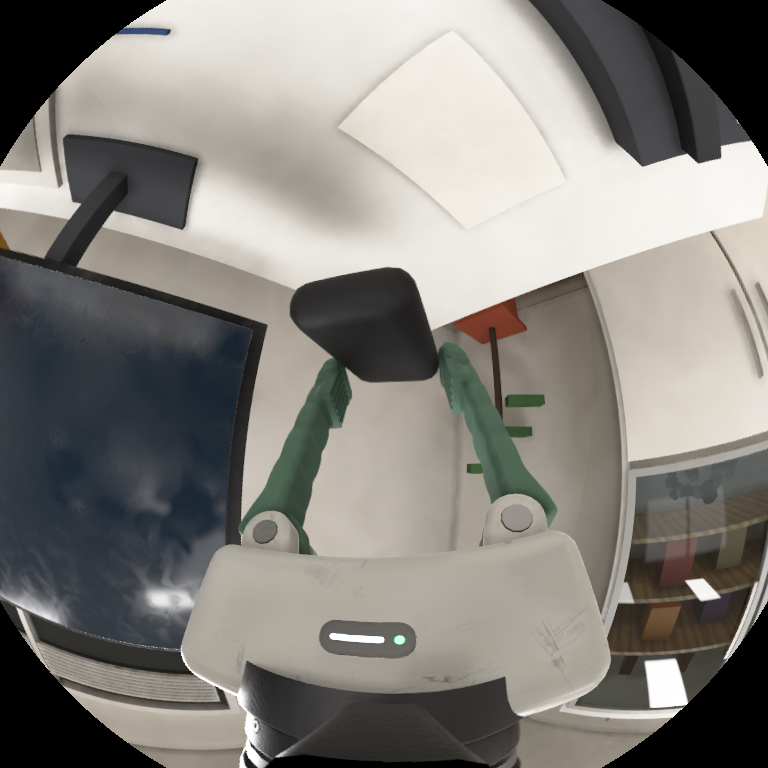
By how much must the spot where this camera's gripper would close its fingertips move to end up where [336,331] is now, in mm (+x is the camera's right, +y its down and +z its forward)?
(-27, -15, -65)

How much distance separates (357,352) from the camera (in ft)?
0.436

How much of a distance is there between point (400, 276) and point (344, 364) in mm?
71

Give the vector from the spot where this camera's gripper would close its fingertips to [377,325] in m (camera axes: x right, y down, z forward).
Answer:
(-0.009, -0.016, -0.071)

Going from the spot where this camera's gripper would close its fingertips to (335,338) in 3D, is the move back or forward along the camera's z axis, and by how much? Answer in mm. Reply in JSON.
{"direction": "back", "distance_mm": 58}

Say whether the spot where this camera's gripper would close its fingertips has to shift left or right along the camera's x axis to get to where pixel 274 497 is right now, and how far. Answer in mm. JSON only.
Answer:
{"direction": "left", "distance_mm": 46}

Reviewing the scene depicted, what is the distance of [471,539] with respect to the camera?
1.433 meters

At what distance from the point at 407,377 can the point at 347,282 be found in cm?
8.2

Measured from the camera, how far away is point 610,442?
0.965 m

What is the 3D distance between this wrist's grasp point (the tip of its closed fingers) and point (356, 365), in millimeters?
34

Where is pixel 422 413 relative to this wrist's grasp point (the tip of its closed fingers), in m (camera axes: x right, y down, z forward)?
(0.221, 0.181, 1.375)

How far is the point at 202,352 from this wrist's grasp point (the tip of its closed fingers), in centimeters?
18.6

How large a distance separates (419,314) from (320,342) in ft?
0.161

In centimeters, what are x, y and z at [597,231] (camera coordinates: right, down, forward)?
(31.9, -22.8, 25.9)

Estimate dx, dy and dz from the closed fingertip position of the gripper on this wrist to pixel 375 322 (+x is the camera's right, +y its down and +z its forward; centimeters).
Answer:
(-1.0, -1.7, -7.3)

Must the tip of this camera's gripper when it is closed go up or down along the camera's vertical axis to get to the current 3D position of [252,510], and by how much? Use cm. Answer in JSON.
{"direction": "down", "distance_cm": 5.3}

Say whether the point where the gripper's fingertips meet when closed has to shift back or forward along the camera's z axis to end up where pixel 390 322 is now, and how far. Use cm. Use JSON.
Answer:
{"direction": "back", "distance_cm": 7.4}

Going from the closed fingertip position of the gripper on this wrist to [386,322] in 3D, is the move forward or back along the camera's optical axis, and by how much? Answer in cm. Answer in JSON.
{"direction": "back", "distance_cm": 7.4}

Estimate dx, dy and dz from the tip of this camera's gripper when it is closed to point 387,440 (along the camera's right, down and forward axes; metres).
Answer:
(0.012, 0.297, 1.167)

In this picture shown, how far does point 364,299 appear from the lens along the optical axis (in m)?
0.097
